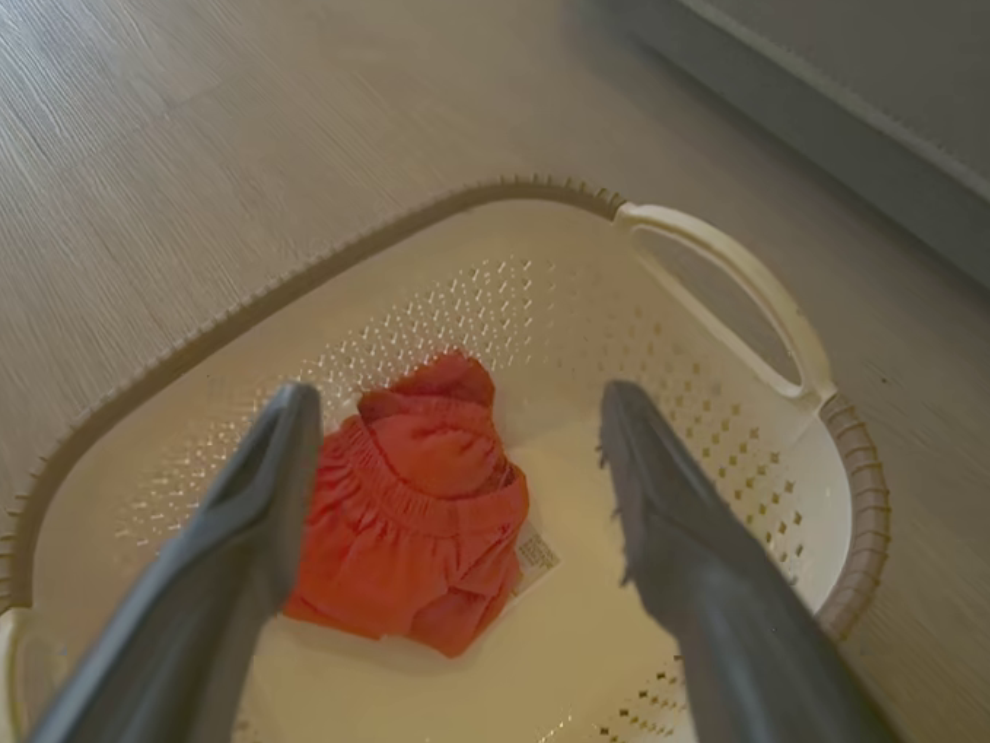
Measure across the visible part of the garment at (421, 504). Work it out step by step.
Actual size ≈ 14.5 cm
Endpoints: (393, 634), (455, 354)
Size in pixels = √((455 - 393)² + (634 - 354)²) = 287 px
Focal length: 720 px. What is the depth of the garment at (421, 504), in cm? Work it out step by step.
Depth = focal length × actual size / size in pixels = 720 × 14.5 / 287 = 36.4 cm
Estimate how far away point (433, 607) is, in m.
0.35
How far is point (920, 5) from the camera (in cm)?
32.1
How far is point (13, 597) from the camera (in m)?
0.25
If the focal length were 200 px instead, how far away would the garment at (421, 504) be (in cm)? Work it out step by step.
Depth = focal length × actual size / size in pixels = 200 × 14.5 / 287 = 10.1 cm
